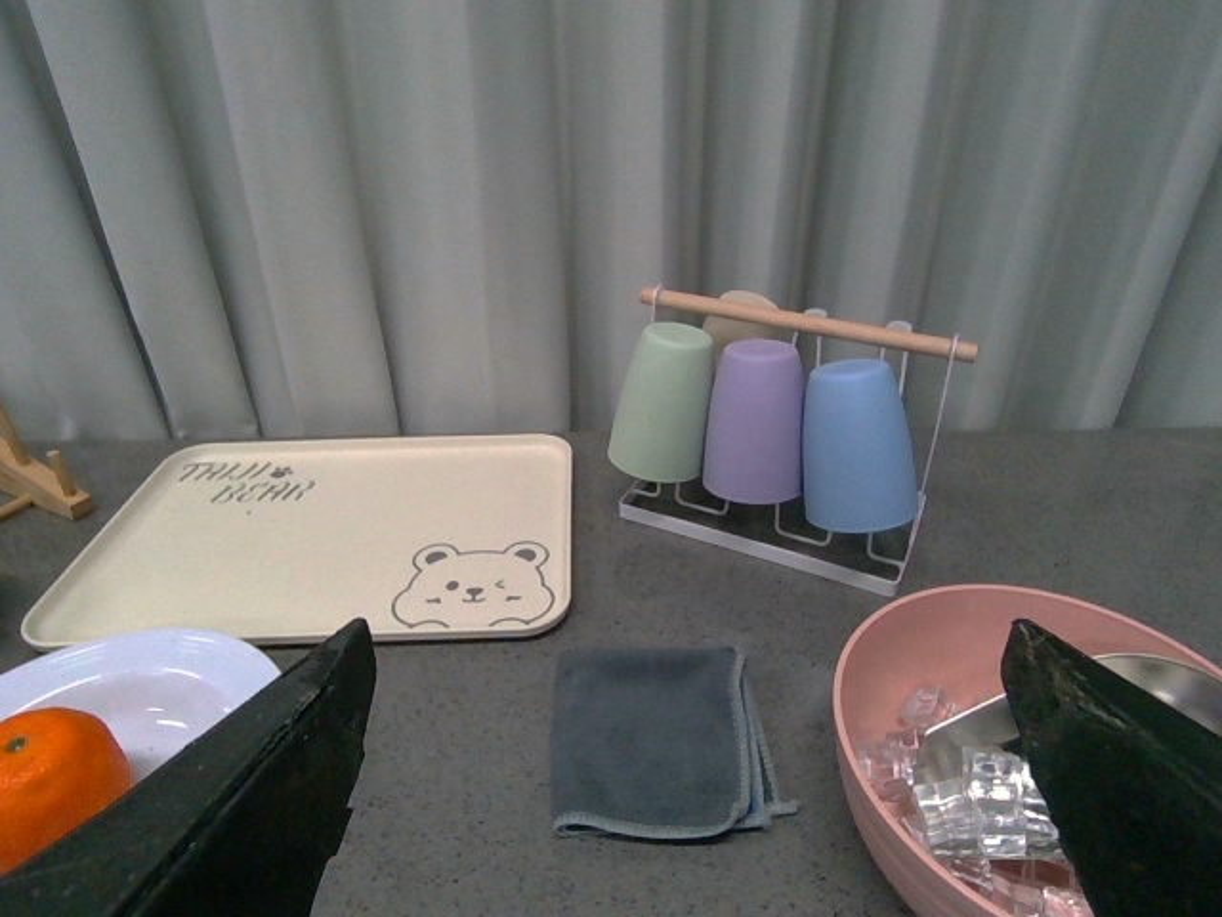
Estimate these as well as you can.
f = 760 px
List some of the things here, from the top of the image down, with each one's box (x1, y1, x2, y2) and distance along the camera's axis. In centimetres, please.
cup drying rack: [619, 285, 978, 598]; 60.9 cm
green cup: [607, 321, 714, 483]; 58.1 cm
purple cup: [703, 338, 806, 504]; 54.7 cm
blue cup: [802, 359, 918, 533]; 51.3 cm
wooden stand: [0, 403, 95, 522]; 65.0 cm
beige bear tray: [21, 434, 573, 650]; 62.0 cm
pink bowl: [832, 585, 1222, 917]; 42.4 cm
white plate: [0, 629, 281, 779]; 45.5 cm
dark gray cloth: [552, 648, 796, 841]; 43.6 cm
clear ice cube: [899, 684, 953, 732]; 41.8 cm
orange fruit: [0, 707, 134, 873]; 36.0 cm
clear ice cube: [857, 730, 920, 800]; 38.4 cm
clear ice cube: [913, 779, 978, 854]; 35.9 cm

